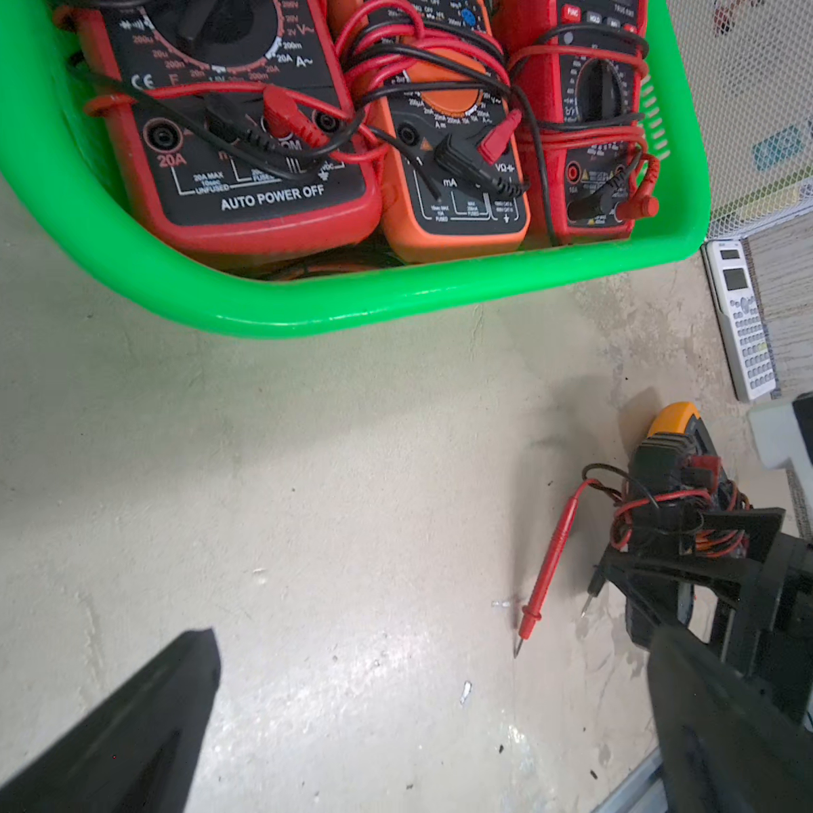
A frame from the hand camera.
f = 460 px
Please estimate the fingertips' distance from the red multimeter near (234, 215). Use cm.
I'd put it at 13.9 centimetres.

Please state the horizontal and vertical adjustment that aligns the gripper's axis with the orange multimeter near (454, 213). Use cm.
The gripper should go 0.8 centimetres to the right and 6.5 centimetres up.

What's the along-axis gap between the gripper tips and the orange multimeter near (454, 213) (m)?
Roughly 0.148 metres.

